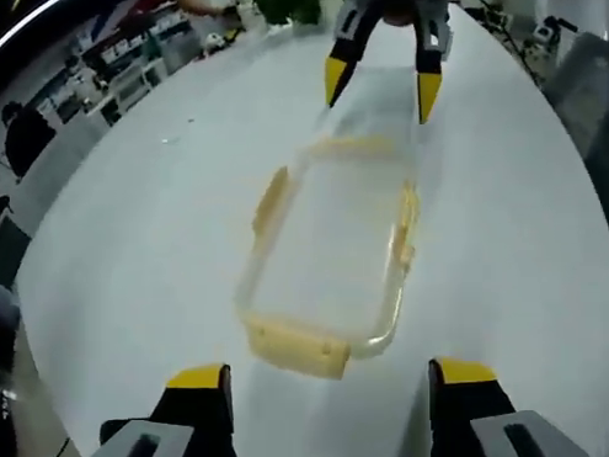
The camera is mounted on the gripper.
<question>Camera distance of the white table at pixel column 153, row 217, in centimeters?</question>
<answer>From where the picture was taken, the white table at pixel column 153, row 217 is about 26.9 cm away.</answer>
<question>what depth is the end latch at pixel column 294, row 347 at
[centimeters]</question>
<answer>The z-distance from the camera to the end latch at pixel column 294, row 347 is 14.2 cm.</answer>
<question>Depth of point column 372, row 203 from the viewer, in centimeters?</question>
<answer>The distance between the lens and point column 372, row 203 is 19.9 cm.</answer>
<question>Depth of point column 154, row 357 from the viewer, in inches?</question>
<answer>Point column 154, row 357 lies at roughly 6.6 in from the camera.</answer>
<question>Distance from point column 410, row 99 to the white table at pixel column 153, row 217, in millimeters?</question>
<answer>Between the white table at pixel column 153, row 217 and point column 410, row 99, the distance is 343 mm.</answer>
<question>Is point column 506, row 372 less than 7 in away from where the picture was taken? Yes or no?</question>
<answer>yes</answer>
